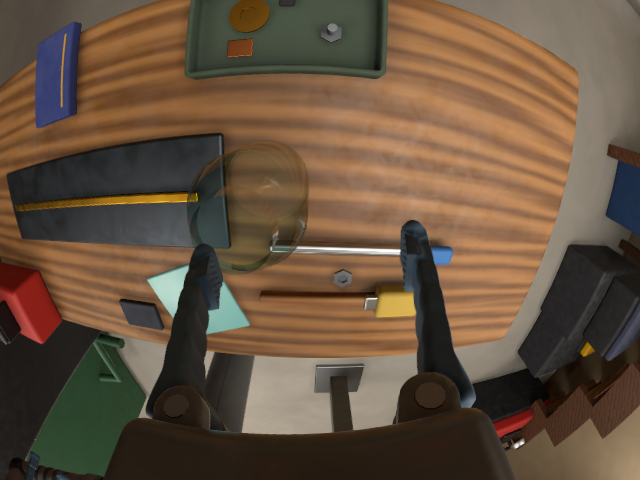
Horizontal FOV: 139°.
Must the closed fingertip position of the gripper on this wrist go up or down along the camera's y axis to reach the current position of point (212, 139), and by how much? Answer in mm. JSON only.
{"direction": "up", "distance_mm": 146}

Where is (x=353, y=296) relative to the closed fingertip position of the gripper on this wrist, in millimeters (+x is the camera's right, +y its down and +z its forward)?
(65, 88, 263)

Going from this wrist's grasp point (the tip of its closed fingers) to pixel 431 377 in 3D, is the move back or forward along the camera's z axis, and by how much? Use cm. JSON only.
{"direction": "back", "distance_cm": 11.1}

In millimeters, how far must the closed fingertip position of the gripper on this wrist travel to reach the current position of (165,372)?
118

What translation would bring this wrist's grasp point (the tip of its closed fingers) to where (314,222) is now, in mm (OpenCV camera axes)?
(0, -35, 219)

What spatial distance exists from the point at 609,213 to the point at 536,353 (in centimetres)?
142.0

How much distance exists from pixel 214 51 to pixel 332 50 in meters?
0.16

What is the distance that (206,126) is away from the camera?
32.6 centimetres

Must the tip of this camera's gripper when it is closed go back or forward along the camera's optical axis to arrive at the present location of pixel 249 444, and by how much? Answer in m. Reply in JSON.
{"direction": "back", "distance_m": 0.131}

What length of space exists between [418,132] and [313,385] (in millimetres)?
2063

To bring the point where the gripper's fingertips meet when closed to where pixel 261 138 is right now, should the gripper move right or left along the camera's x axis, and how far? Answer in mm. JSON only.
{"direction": "left", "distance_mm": 72}

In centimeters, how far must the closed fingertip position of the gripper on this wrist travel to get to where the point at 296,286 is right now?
28.1

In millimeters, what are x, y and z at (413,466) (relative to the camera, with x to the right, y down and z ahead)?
(19, 45, 36)

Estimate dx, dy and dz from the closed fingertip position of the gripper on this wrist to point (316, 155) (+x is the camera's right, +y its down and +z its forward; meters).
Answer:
(0.004, -0.125, 0.176)

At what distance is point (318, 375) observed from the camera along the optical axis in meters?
1.80

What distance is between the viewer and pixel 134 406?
1.79 m

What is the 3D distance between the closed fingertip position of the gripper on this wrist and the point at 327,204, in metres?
0.22

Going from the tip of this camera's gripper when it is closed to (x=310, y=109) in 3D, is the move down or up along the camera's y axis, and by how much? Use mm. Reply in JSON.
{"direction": "up", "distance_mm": 183}

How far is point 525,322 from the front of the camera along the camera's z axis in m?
1.76

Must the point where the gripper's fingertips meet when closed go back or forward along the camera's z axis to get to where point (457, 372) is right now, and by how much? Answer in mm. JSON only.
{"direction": "back", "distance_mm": 109}
